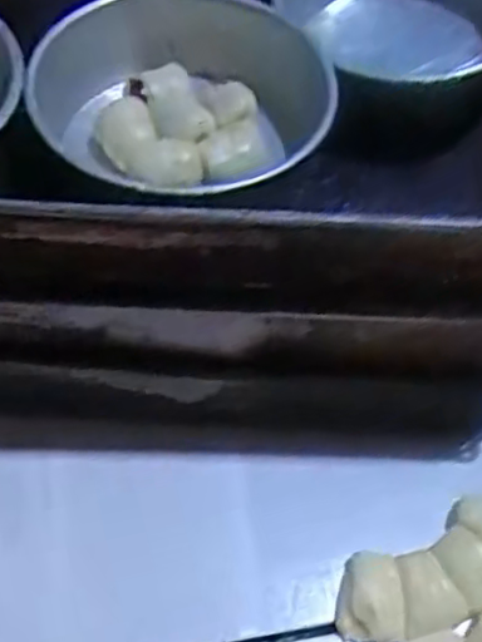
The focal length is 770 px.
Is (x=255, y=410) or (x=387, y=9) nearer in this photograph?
(x=255, y=410)

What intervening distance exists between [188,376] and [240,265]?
0.272 feet

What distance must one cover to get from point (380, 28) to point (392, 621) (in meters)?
0.376

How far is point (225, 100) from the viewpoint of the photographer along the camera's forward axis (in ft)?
1.474

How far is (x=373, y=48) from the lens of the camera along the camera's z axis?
1.748 ft

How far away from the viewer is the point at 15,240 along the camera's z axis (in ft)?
1.244

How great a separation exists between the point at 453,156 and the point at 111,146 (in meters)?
0.204

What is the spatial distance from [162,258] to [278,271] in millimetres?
58

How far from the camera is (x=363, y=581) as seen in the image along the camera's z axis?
0.422 metres

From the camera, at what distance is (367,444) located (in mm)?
481

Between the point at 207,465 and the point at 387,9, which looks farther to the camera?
the point at 387,9

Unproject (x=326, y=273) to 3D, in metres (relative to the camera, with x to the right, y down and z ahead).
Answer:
(0.043, -0.021, 0.398)

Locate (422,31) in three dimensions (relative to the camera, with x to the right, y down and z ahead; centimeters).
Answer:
(11.6, -18.2, 53.2)

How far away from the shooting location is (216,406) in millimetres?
461

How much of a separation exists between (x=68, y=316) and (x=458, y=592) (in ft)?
0.866

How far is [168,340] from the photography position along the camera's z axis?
420 millimetres

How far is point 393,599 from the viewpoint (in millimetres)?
415

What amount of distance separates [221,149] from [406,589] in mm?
267

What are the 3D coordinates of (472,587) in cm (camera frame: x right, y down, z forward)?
(13.1, 15.1, 42.0)

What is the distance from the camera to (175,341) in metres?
0.421
